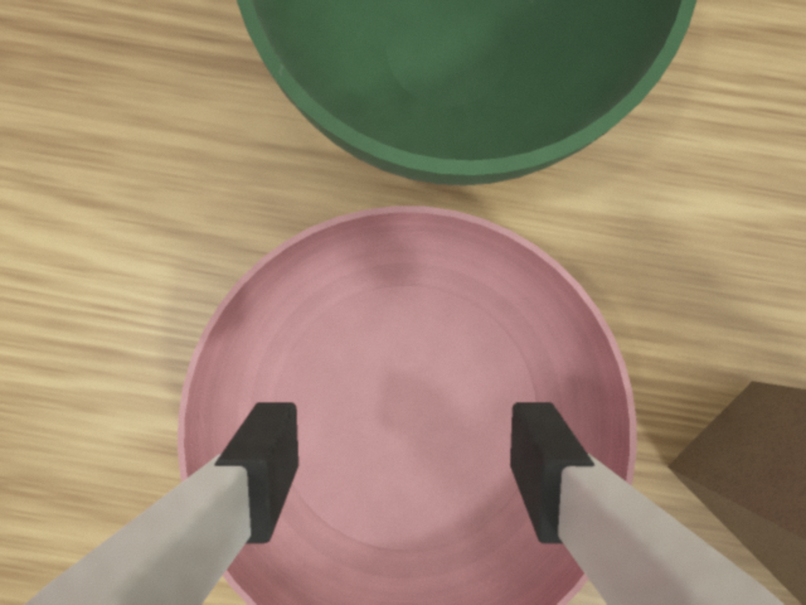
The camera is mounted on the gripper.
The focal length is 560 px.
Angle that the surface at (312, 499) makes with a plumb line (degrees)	89
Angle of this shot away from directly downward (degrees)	2
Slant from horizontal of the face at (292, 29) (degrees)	61
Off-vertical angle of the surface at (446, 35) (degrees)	90
